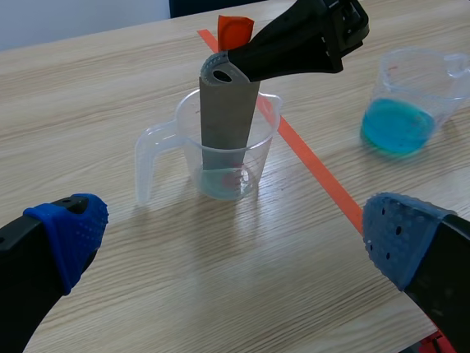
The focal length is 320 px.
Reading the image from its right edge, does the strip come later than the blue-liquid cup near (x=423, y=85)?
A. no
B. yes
B.
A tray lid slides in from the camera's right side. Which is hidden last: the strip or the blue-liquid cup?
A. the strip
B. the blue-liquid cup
A.
